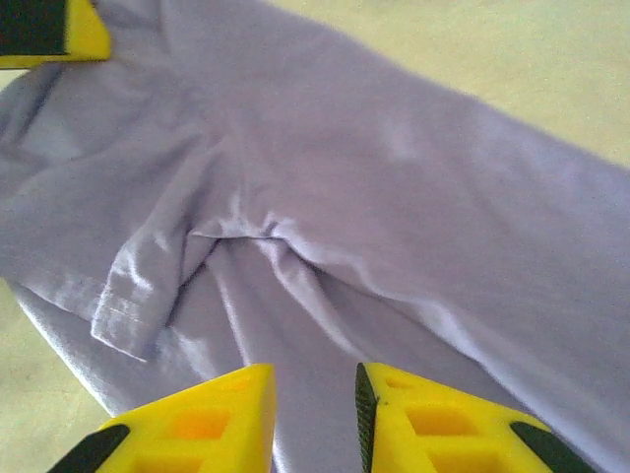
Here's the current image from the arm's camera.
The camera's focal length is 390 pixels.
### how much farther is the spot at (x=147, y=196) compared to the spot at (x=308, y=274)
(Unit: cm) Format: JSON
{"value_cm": 4.2}

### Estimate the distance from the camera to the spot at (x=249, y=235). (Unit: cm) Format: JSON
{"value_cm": 20.9}

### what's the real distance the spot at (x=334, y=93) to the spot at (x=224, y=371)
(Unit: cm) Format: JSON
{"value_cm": 16.6}

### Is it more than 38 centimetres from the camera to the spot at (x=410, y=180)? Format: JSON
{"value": false}

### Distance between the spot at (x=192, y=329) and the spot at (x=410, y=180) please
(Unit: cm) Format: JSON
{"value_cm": 13.7}

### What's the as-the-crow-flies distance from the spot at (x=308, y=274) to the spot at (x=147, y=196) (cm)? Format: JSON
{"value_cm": 11.5}

